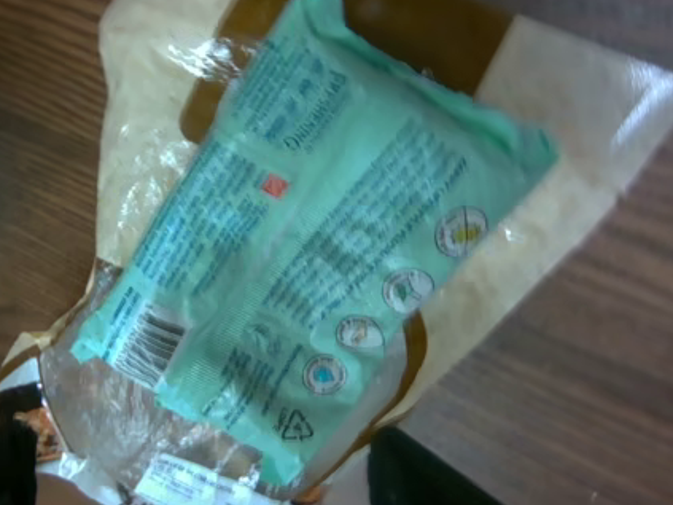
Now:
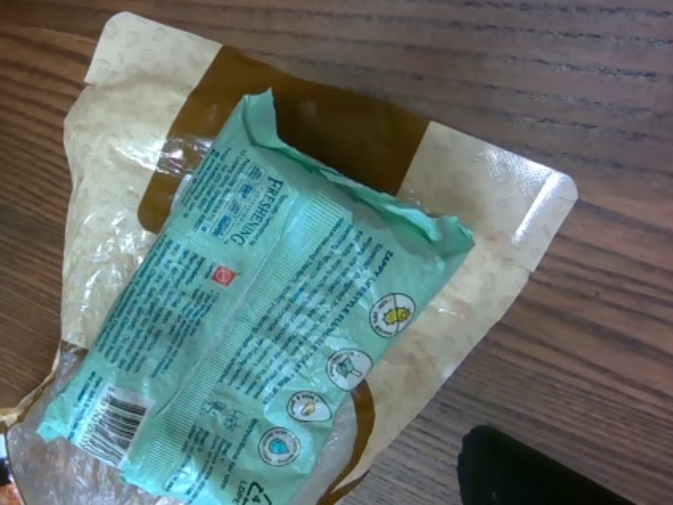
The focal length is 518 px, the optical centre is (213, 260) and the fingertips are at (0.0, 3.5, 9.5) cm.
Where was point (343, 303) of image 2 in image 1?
[407, 216]
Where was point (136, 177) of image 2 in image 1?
[178, 82]
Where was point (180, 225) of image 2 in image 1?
[228, 126]
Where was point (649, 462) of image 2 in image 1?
out of view
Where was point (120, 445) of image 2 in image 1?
[156, 365]
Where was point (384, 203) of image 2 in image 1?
[459, 105]
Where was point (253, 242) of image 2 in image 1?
[309, 147]
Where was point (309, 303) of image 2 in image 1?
[367, 217]
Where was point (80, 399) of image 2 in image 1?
[116, 316]
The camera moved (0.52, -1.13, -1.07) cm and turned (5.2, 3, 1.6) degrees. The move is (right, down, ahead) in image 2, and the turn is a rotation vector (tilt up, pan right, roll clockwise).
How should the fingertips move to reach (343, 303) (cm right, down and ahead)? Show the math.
Same point in image 1: (407, 216)
Lens distortion: small
Without the rotation = (407, 216) rotated by (-5.2, -3, -1.6) degrees = (375, 259)
Disparity in y = 259 - 303 = -44 px
Pixels from centre = 259 - 260 = -1 px
Depth = (focal length * move down - pixels from centre * move ahead) / disparity = (518 * (-1.13) - (-1) * (-1.07)) / (-44) = (-585.34 - 1.07) / (-44) = -586.41 / (-44) = 13.3 cm
Right of the camera = (x - centre x) * depth / focal length = (343 - 213) * 13.3 / 518 = 3.3 cm
Down from the camera = (y - centre y) * depth / focal length = (303 - 260) * 13.3 / 518 = 1.1 cm
Offset = (right, down, depth) - fingertips = (3.3, 1.1, 13.3) - (0.0, 3.5, 9.5) = (3.3, -2.4, 3.8) cm
Between the fingers? no
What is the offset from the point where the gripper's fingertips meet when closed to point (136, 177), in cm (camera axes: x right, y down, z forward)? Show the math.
Same point in image 1: (178, 82)
Lens distortion: small
Without the rotation = (178, 82) rotated by (-5.2, -3, -1.6) degrees = (148, 134)
Disparity in y = 134 - 177 = -43 px
Pixels from centre = 134 - 260 = -126 px
Depth = (focal length * move down - pixels from centre * move ahead) / disparity = (518 * (-1.13) - (-126) * (-1.07)) / (-43) = (-585.34 - 134.82) / (-43) = -720.16 / (-43) = 16.7 cm
Right of the camera = (x - centre x) * depth / focal length = (136 - 213) * 16.7 / 518 = -2.5 cm
Down from the camera = (y - centre y) * depth / focal length = (177 - 260) * 16.7 / 518 = -2.7 cm
Offset = (right, down, depth) - fingertips = (-2.5, -2.7, 16.7) - (0.0, 3.5, 9.5) = (-2.5, -6.2, 7.2) cm
Between the fingers? no
